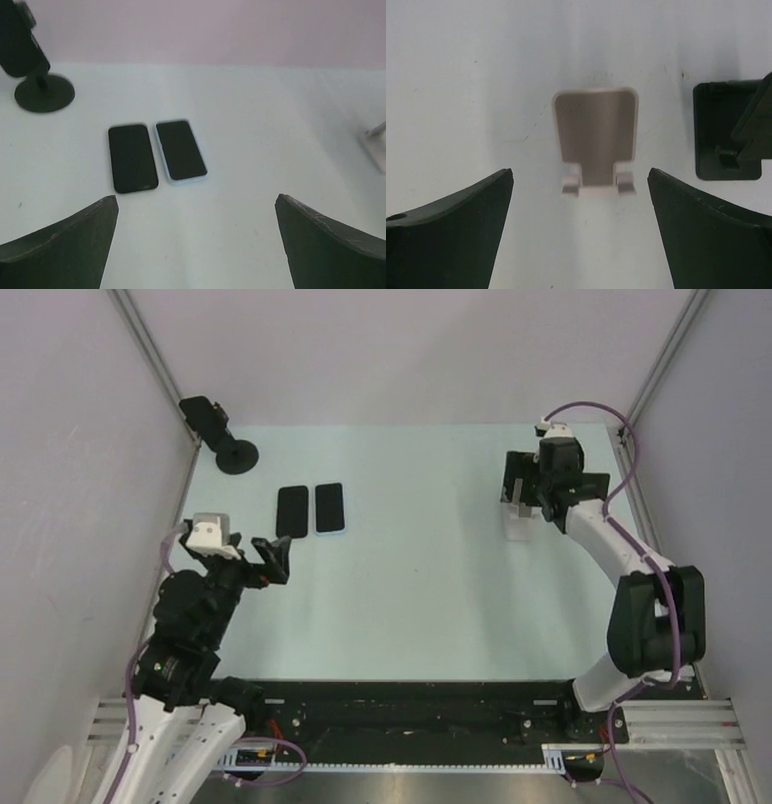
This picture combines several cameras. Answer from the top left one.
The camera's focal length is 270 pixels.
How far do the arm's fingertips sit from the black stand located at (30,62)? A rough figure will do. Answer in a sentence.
I'd put it at 44cm.
